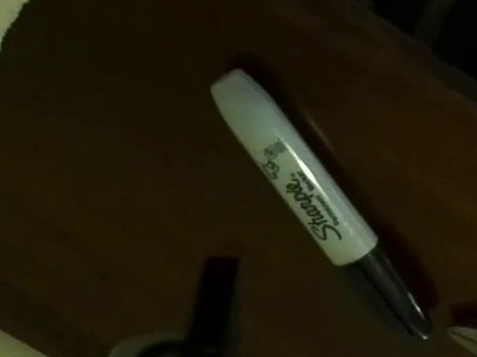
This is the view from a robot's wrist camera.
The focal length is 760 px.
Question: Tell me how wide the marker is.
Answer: 1.9 centimetres

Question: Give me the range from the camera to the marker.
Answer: 27.0 centimetres

